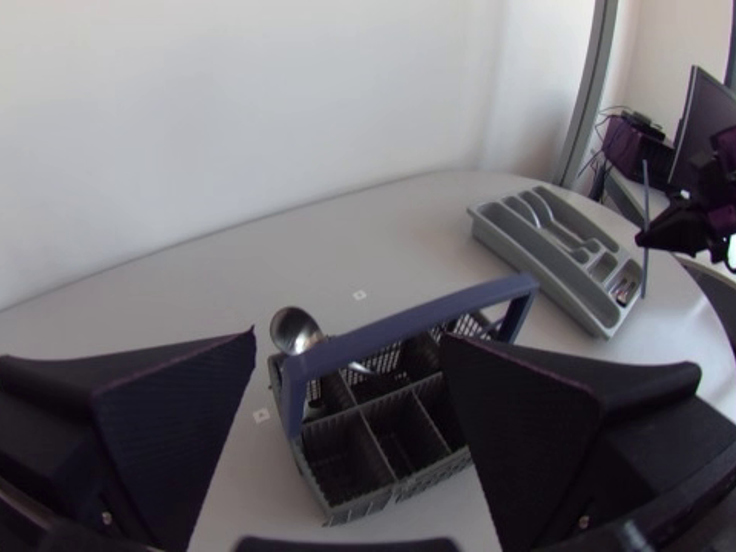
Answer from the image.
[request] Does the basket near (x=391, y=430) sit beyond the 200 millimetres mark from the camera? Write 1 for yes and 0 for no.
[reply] 1
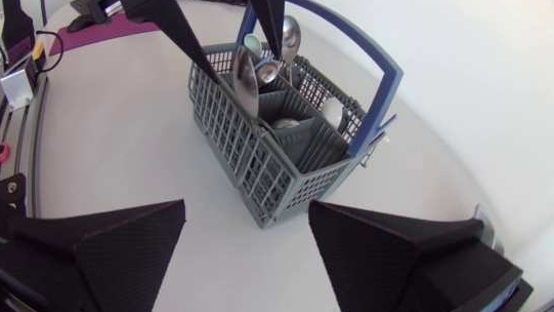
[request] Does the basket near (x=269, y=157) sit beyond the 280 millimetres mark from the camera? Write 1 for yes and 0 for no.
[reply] 0
